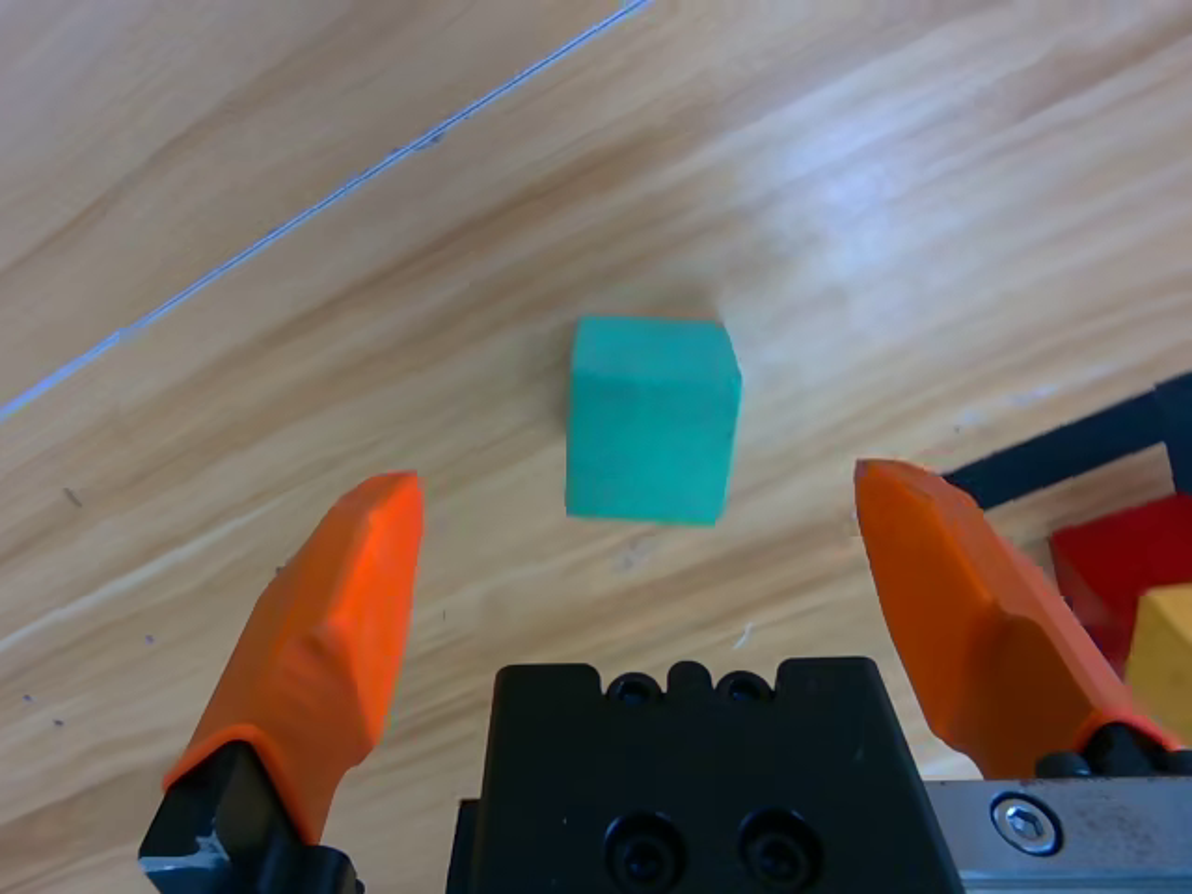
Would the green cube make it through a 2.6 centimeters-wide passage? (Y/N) N
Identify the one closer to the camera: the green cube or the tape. the green cube
